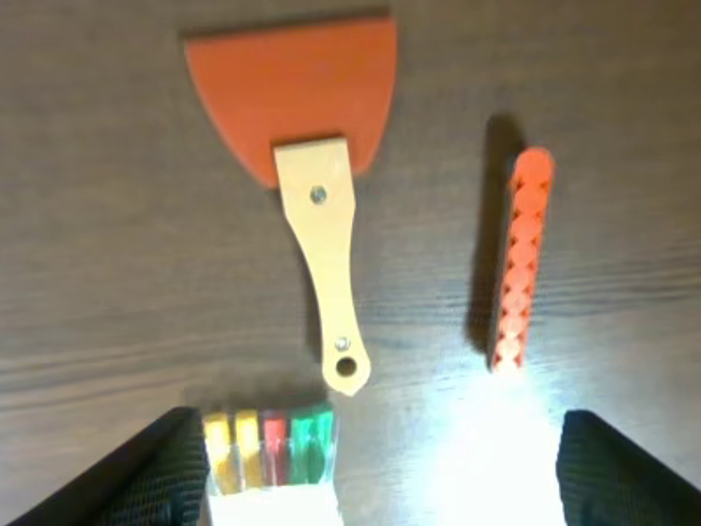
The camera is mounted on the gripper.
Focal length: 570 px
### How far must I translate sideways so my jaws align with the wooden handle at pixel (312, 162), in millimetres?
Left 31 millimetres.

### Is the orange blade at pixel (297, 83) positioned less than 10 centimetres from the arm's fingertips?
No.

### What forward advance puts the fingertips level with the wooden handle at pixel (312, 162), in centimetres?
Around 18.4 centimetres.

